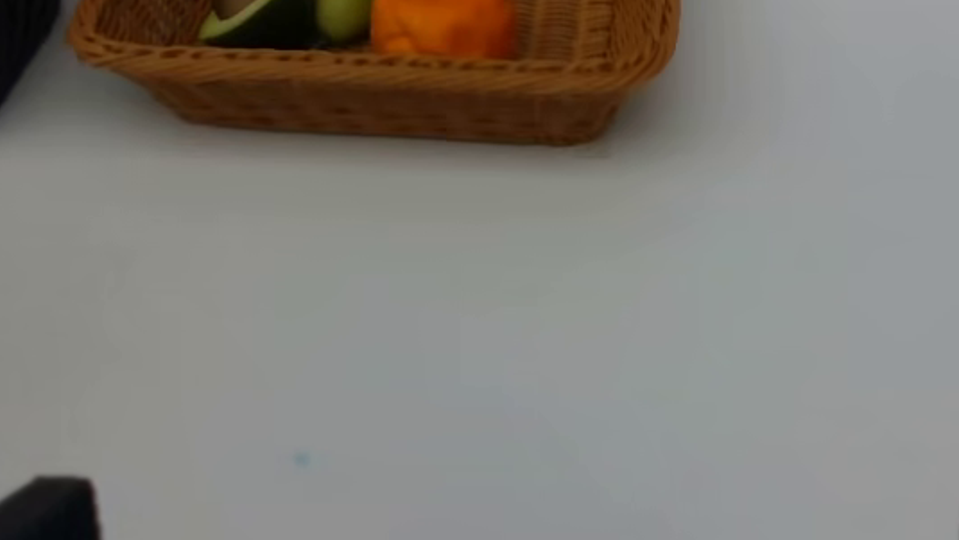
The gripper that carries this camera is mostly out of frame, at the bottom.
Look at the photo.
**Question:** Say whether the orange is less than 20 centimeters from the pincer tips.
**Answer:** Nope.

